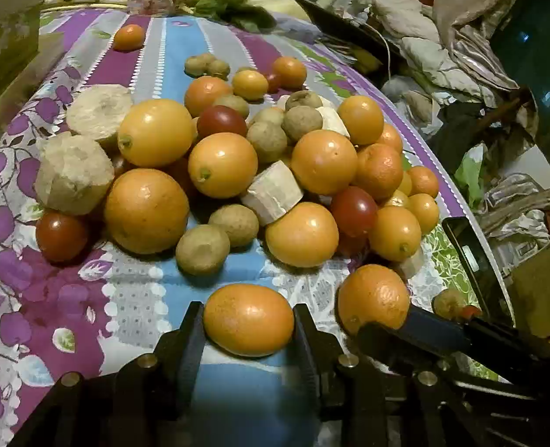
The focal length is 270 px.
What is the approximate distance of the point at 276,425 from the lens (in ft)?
0.293

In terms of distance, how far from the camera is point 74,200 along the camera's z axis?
0.086m

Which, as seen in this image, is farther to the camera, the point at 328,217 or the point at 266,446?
the point at 328,217

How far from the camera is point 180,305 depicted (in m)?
0.111

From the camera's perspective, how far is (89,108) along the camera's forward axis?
0.100 metres

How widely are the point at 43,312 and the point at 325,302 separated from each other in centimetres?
14.3

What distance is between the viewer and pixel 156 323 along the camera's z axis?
0.101 meters

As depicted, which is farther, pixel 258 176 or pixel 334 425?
pixel 258 176

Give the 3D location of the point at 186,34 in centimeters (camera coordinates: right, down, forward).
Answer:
(-12.4, -28.7, 31.5)

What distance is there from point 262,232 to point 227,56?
273 mm

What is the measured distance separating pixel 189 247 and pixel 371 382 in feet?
0.282

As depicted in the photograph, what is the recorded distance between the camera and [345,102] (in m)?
0.172

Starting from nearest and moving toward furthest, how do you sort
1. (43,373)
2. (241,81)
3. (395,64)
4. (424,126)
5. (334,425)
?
(43,373), (334,425), (241,81), (424,126), (395,64)

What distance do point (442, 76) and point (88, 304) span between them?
1.410 m

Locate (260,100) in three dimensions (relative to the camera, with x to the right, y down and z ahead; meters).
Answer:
(-0.013, -0.126, 0.256)

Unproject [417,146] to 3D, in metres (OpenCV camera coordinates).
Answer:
(0.221, -0.120, 0.361)

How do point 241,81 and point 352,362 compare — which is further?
point 241,81

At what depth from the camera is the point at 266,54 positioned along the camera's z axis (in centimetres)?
34.9

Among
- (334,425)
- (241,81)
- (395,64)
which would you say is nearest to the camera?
(334,425)

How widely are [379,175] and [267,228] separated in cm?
8.8

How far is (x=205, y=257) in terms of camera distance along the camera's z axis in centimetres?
11.0

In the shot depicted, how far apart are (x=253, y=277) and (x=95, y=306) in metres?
0.079

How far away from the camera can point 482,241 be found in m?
0.294
